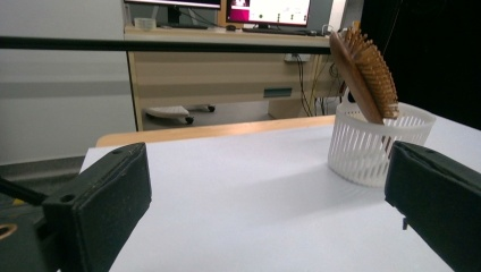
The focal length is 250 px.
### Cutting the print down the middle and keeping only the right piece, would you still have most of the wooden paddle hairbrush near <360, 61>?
yes

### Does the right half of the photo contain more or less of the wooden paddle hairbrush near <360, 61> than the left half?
more

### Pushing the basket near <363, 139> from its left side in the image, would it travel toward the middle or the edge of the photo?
the edge

